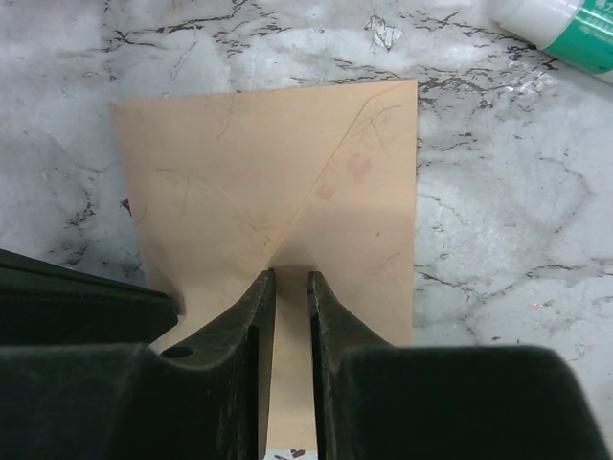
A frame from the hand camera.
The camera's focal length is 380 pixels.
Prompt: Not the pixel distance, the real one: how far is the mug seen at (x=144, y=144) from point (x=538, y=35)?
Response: I don't see a mug.

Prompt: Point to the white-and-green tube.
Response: (x=560, y=34)

